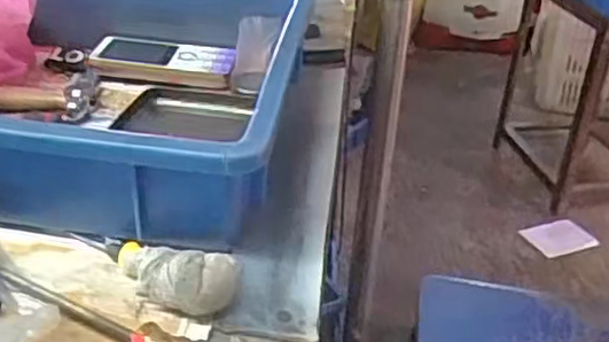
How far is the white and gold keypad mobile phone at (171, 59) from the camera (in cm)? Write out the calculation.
Edge pixels: (89, 54), (233, 70)
Actual size across the line of sight ≈ 12.1 cm
Size in the image = √((233 − 89)² + (70 − 54)²) = 145 px
Focal length ≈ 730 px
Depth = focal length × actual size ÷ size in the image = 730 × 12.1 ÷ 145 = 60.9 cm
